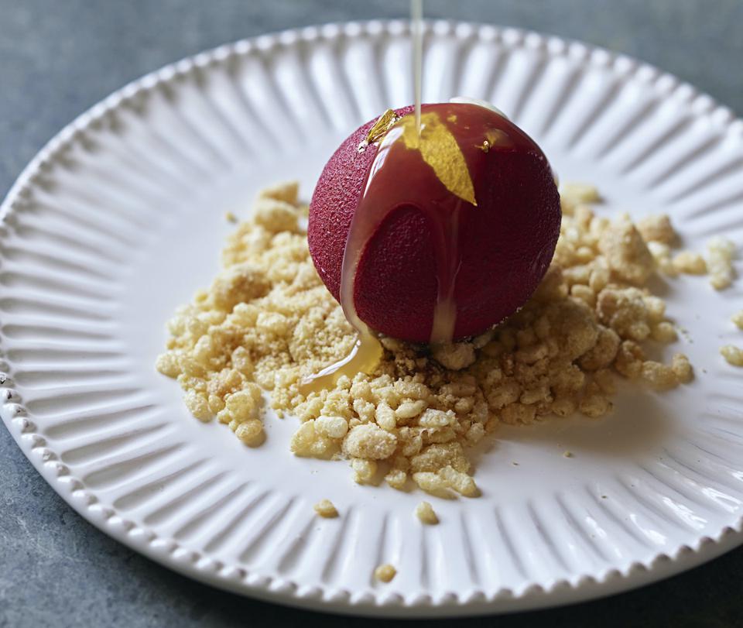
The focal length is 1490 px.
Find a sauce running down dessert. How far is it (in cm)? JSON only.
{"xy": [426, 190], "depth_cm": 37.4}
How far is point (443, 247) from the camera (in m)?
0.376
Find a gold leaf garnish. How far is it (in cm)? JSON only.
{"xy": [439, 153], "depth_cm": 37.6}
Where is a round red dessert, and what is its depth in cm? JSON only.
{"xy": [409, 228], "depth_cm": 37.7}
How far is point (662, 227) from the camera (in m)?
0.447
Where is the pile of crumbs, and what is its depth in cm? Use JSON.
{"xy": [428, 381], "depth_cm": 39.7}
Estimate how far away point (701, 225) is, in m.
0.453
